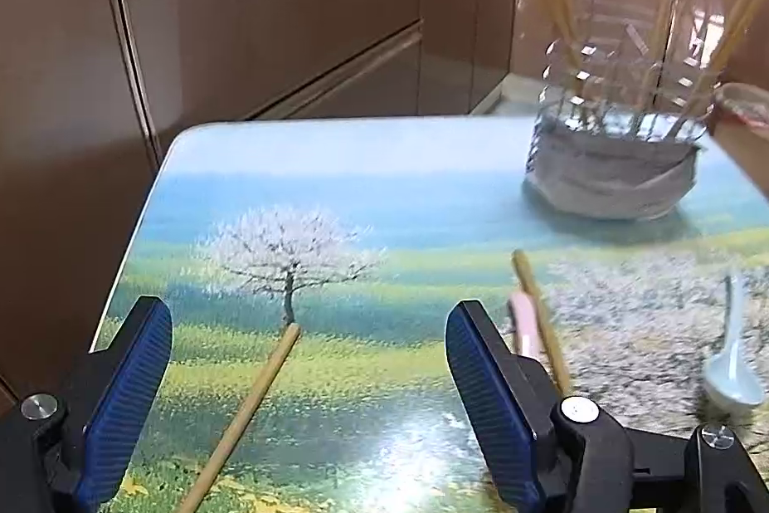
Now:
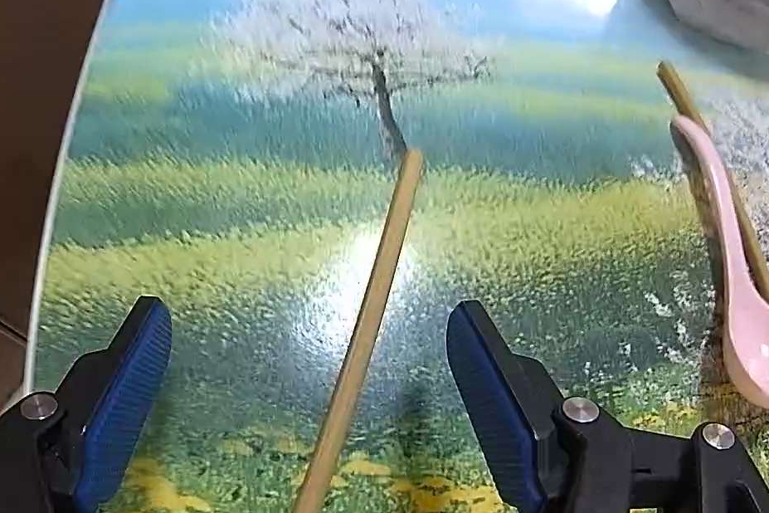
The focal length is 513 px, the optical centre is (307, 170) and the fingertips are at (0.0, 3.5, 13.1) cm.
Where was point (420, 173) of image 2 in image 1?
[296, 337]
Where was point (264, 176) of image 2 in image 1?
[210, 334]
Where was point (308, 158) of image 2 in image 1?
[236, 326]
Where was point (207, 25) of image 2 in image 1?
[195, 245]
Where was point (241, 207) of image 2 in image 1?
[194, 350]
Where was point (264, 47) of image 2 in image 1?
[225, 261]
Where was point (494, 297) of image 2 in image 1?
[327, 406]
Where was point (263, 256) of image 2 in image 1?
[200, 375]
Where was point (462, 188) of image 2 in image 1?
[322, 346]
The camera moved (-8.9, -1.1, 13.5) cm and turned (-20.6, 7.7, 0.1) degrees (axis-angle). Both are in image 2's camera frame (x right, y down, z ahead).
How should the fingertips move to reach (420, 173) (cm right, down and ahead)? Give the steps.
Match in image 1: (296, 337)
Lens distortion: small
Without the rotation = (296, 337) rotated by (20.6, -7.7, -0.1) degrees = (228, 148)
Shift in x = 228 − 420 = -192 px
Pixels from centre = 228 − 307 = -79 px
Depth = (focal length × move right − pixels from centre × move ahead) / shift = (513 × (-8.9) − (-79) × 13.5) / (-192) = (-4565.7 − (-1066.5)) / (-192) = -3499.2 / (-192) = 18.2 cm
Right of the camera = (x − centre x) × depth / focal length = (420 − 307) × 18.2 / 513 = 4.0 cm
Down from the camera = (y − centre y) × depth / focal length = (173 − 170) × 18.2 / 513 = 0.1 cm
Offset = (right, down, depth) − fingertips = (4.0, 0.1, 18.2) − (0.0, 3.5, 13.1) = (4.0, -3.4, 5.1) cm
Would the fingertips close on that exact spot? no
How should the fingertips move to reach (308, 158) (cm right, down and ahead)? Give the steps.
Match in image 1: (236, 326)
Lens distortion: small
Without the rotation = (236, 326) rotated by (20.6, -7.7, -0.1) degrees = (168, 138)
Shift in x = 168 − 308 = -140 px
Pixels from centre = 168 − 307 = -139 px
Depth = (focal length × move right − pixels from centre × move ahead) / shift = (513 × (-8.9) − (-139) × 13.5) / (-140) = (-4565.7 − (-1876.5)) / (-140) = -2689.2 / (-140) = 19.2 cm
Right of the camera = (x − centre x) × depth / focal length = (308 − 307) × 19.2 / 513 = 0.0 cm
Down from the camera = (y − centre y) × depth / focal length = (158 − 170) × 19.2 / 513 = -0.4 cm
Offset = (right, down, depth) − fingertips = (0.0, -0.4, 19.2) − (0.0, 3.5, 13.1) = (0.0, -3.9, 6.1) cm
Would the fingertips close on that exact spot? no
